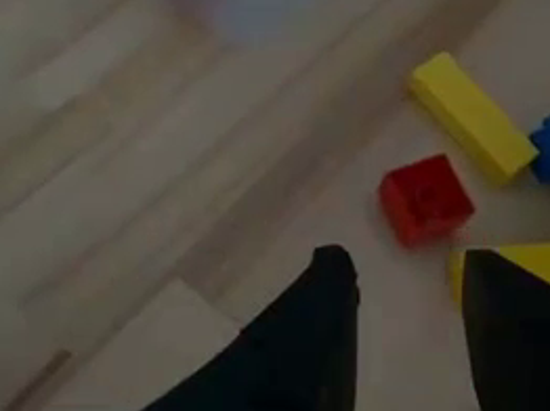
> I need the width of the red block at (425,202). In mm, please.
37
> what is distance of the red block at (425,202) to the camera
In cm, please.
30.4
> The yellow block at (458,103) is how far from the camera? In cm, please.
34.2
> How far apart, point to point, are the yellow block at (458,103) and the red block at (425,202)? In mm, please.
64
